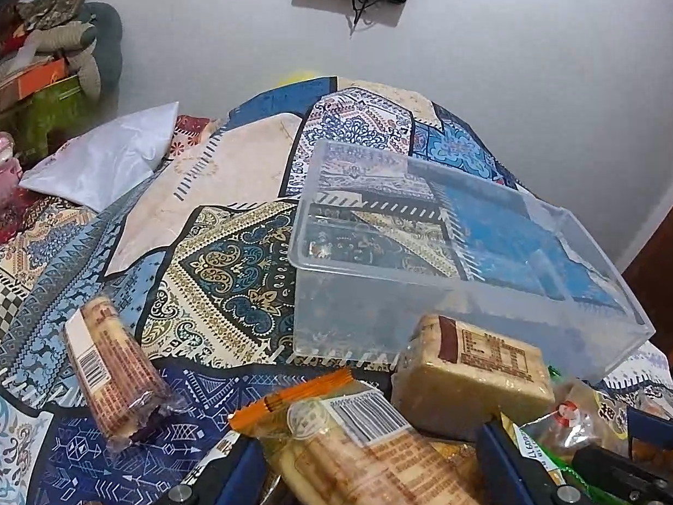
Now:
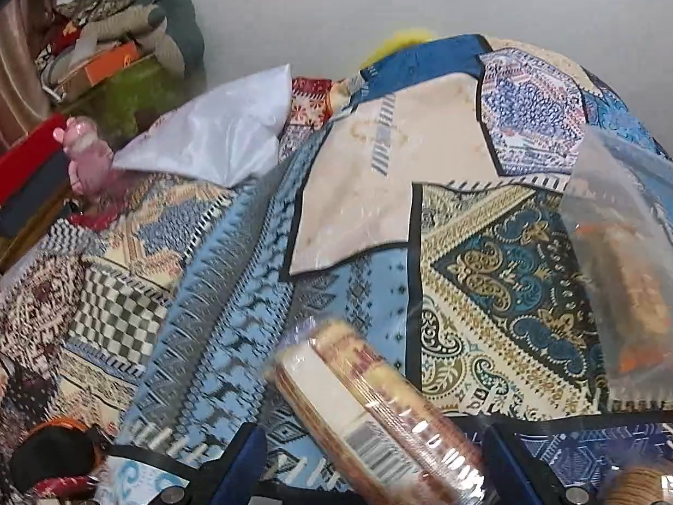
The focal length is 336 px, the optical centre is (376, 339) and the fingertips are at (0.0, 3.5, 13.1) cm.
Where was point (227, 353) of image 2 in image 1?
[50, 326]
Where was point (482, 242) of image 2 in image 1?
[225, 245]
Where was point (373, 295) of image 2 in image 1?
[137, 283]
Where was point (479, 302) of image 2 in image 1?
[203, 286]
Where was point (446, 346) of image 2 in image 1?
[164, 313]
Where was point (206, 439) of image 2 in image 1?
[27, 380]
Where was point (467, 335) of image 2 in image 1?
[184, 307]
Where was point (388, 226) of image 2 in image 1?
[164, 236]
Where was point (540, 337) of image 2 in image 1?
[243, 309]
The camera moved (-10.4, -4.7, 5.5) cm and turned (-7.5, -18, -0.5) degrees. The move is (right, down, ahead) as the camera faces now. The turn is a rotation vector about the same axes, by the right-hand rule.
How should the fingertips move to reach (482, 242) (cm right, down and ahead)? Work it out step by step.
Same point in image 1: (225, 245)
Lens distortion: too large to triangulate
Depth by eye ≈ 19.4 cm
Right of the camera ≈ 6.6 cm
Down from the camera ≈ -5.9 cm
Offset = (right, down, depth) - fingertips = (6.6, -5.9, 19.4) - (0.0, 3.5, 13.1) = (6.6, -9.4, 6.3) cm
Is that point where the fingertips would close? no
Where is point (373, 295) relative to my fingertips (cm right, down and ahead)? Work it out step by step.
Same point in image 1: (137, 283)
Lens distortion: too large to triangulate
Depth by eye ≈ 17.8 cm
Right of the camera = (x - centre x) · depth / focal length = (373 - 376) · 17.8 / 336 = -0.2 cm
Down from the camera = (y - centre y) · depth / focal length = (295 - 339) · 17.8 / 336 = -2.3 cm
Offset = (right, down, depth) - fingertips = (-0.2, -2.3, 17.8) - (0.0, 3.5, 13.1) = (-0.2, -5.8, 4.7) cm
Is that point where the fingertips would close? no
